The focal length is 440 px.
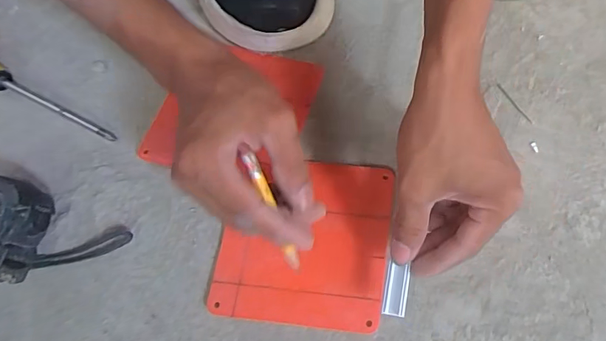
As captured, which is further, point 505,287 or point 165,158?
point 165,158

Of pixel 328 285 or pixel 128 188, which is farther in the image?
pixel 128 188

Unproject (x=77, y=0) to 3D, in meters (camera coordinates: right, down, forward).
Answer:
(-0.135, -0.104, 0.296)

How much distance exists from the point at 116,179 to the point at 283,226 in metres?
0.188

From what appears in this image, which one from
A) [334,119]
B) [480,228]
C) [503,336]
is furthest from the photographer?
[334,119]

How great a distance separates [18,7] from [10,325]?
300 millimetres

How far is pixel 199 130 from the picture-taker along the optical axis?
10.25 inches

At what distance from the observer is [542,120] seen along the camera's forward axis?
13.44 inches

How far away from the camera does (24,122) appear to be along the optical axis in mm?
432

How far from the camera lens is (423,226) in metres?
0.276

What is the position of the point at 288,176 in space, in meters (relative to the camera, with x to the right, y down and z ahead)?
(-0.007, 0.004, 0.276)

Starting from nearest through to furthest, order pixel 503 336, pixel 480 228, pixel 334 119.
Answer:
pixel 480 228 < pixel 503 336 < pixel 334 119

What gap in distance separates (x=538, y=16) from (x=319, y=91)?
21.3 centimetres

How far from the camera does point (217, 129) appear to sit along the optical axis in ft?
0.855

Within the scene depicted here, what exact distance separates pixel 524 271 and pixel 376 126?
0.163m

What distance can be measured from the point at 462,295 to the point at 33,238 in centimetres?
31.8

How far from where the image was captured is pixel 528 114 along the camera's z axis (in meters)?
0.345

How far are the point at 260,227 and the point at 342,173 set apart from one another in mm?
107

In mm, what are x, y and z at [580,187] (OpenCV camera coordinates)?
(218, 13, 316)

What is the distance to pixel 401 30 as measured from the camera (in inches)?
15.50

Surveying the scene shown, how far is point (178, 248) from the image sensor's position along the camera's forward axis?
1.176 ft

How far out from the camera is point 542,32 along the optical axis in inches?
14.56

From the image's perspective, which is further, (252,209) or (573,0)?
(573,0)
